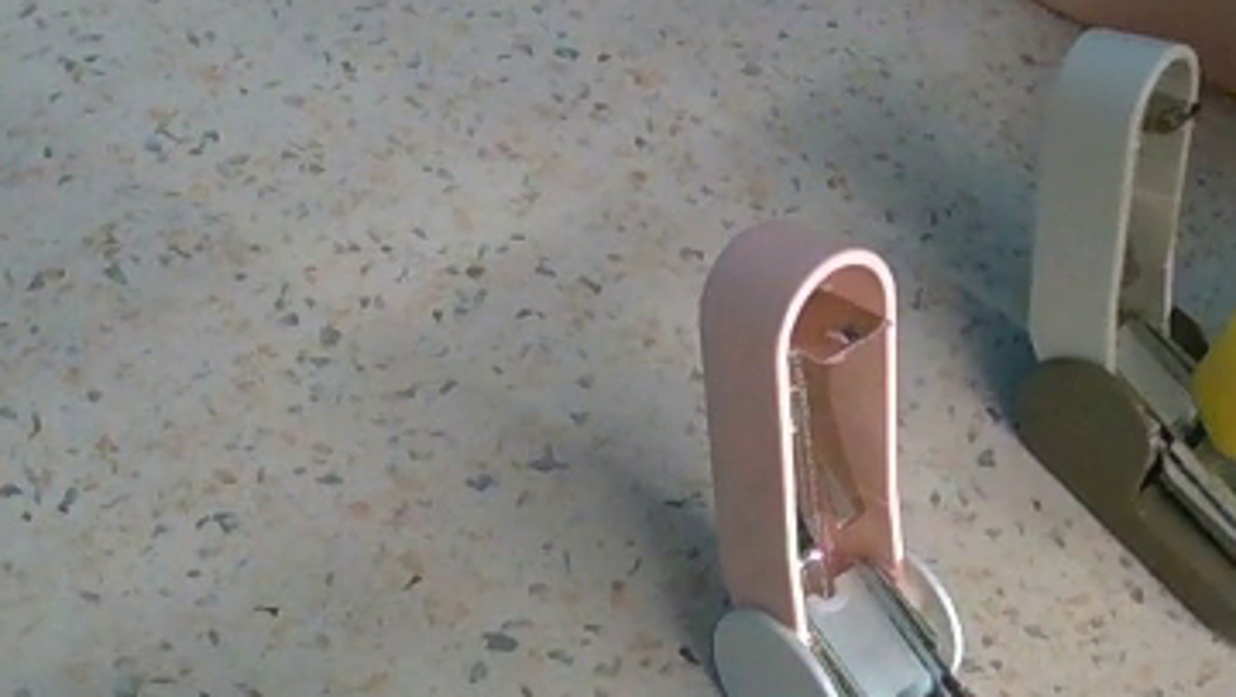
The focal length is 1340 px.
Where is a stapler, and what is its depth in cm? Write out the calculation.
Pixel: (839, 636)
Opposite edges: (719, 669), (946, 590)
Span in the image = √((946 − 719)² + (669 − 590)²) = 240 px
Real span ≈ 3.5 cm
Depth = focal length × real span / span in the image = 1340 × 3.5 / 240 = 19.5 cm
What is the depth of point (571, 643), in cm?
20.3
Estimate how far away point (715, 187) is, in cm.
26.2
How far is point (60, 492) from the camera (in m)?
0.195
